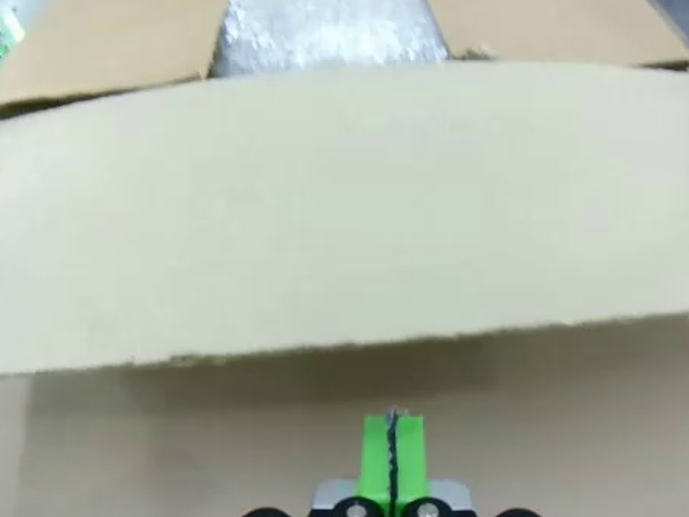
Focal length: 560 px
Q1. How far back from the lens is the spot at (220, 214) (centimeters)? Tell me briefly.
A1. Roughly 18.0 cm from the viewpoint.

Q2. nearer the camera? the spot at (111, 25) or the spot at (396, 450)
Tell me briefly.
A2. The spot at (396, 450), it seems.

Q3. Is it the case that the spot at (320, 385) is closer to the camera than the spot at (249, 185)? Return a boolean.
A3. False

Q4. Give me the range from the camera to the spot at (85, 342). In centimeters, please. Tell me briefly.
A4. Somewhere near 15.4 cm.

